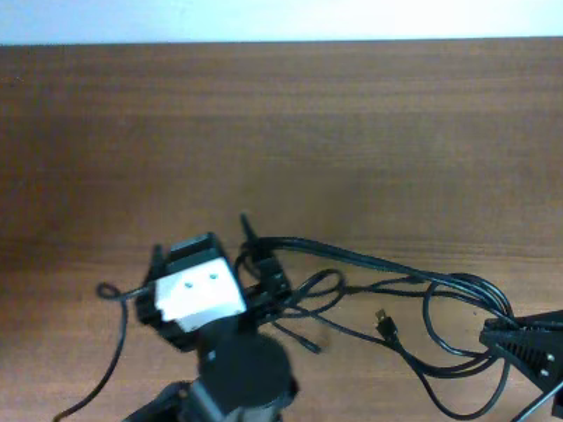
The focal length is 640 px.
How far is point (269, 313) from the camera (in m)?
0.579
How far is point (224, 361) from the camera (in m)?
0.449
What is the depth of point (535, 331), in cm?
54.8
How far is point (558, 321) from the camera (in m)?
0.549
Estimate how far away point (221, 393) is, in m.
0.436
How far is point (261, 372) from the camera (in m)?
0.449
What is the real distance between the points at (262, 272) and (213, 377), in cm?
14.2
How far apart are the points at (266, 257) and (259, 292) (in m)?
0.032
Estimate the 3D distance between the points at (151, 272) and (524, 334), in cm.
33.3
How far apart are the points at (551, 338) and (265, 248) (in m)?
0.255
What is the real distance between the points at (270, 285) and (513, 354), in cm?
22.5
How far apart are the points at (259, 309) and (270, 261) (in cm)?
4.5
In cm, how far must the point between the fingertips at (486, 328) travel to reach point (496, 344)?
1.6
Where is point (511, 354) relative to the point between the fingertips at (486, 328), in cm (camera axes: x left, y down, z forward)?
-2.1, 2.2, -0.6
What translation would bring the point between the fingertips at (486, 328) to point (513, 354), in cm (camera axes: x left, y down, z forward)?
-2.2, 2.2, -0.7
